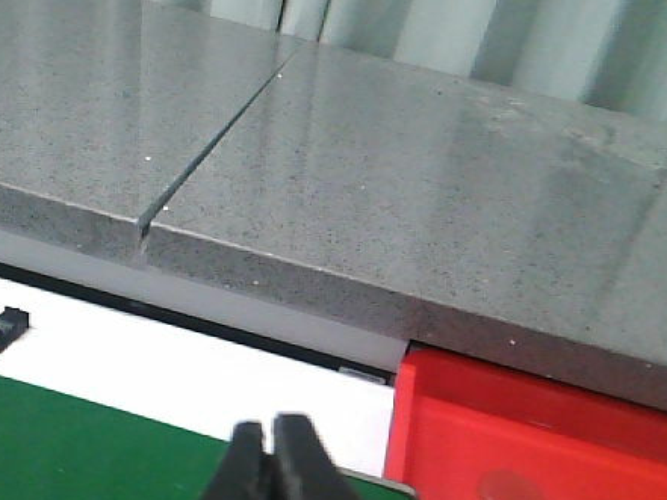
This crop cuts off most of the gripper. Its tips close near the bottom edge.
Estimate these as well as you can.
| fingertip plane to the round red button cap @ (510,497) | 25.0 centimetres |
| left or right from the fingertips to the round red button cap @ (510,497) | right |
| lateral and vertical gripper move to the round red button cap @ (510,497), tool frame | right: 13.1 centimetres, down: 19.4 centimetres |
